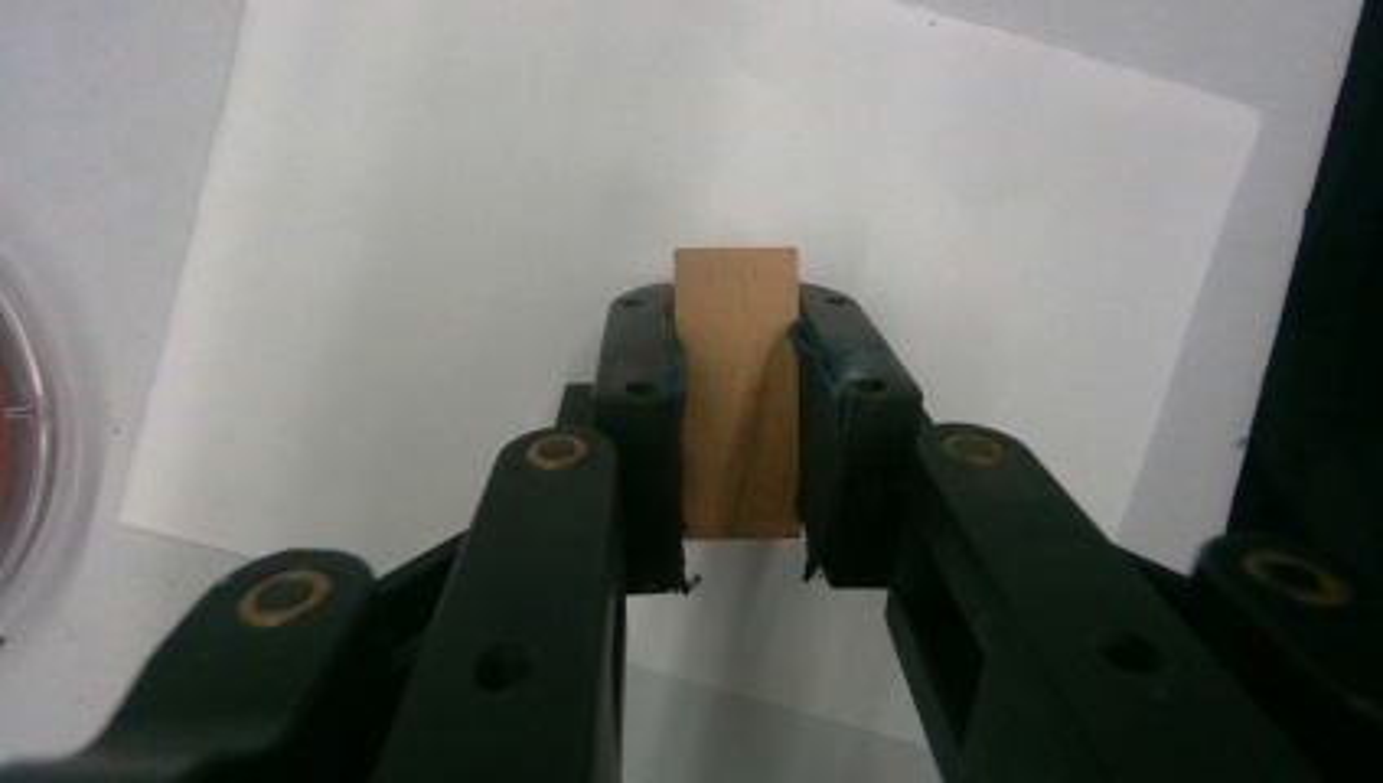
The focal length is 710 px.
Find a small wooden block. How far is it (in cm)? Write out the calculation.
Position in the image: (732, 285)
Endpoints: (737, 249), (737, 536)
Apparent size = 536 − 249 = 287 px
Physical size ≈ 3.9 cm
Distance = focal length × physical size / apparent size = 710 × 3.9 / 287 = 9.6 cm
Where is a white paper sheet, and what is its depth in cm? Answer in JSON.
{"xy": [477, 154], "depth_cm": 10.6}
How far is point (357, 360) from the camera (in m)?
0.11
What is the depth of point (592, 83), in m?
0.11
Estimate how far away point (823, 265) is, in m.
0.11
